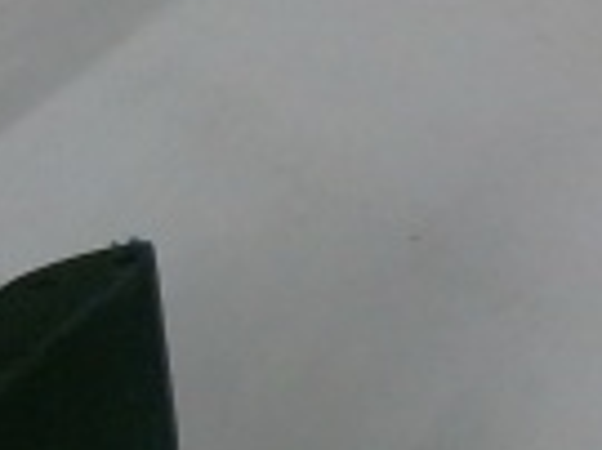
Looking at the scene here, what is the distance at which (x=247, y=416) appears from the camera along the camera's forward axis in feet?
0.462

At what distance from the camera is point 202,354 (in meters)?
0.147

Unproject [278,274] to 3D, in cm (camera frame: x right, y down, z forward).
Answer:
(-0.3, 0.7, 15.4)

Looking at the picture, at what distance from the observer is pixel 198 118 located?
0.567ft

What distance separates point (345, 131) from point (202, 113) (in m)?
0.024

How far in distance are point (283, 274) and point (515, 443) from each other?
0.044 m

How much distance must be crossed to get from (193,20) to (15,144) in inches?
1.50

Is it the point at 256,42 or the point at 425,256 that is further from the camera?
the point at 256,42

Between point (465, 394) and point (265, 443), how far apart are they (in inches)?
1.12

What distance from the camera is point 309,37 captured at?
182 millimetres

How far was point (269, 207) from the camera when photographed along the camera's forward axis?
16.1 cm

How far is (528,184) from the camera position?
6.27 inches

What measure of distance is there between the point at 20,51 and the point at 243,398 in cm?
7.9

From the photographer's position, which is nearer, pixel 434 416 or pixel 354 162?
pixel 434 416

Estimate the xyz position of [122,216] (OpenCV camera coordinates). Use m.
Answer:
(-0.026, -0.001, 0.162)

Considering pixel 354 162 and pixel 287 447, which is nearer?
pixel 287 447

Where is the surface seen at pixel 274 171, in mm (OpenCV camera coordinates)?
(-4, -9, 165)

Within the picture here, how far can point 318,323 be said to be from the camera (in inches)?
5.82

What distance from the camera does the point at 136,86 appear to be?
178 mm

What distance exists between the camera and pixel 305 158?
0.166 metres

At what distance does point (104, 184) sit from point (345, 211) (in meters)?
0.038
